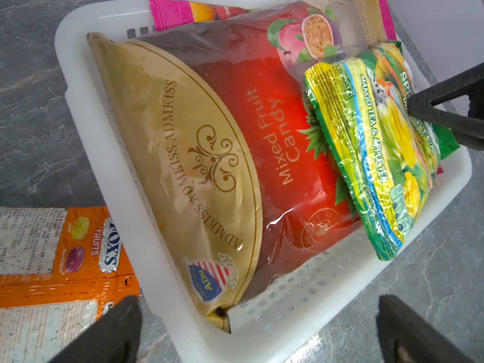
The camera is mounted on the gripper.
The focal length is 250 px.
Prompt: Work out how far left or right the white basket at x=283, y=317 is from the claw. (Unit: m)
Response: right 0.019

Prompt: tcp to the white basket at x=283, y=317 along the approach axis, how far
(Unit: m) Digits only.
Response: 0.046

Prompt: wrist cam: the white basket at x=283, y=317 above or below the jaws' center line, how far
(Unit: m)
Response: down 0.074

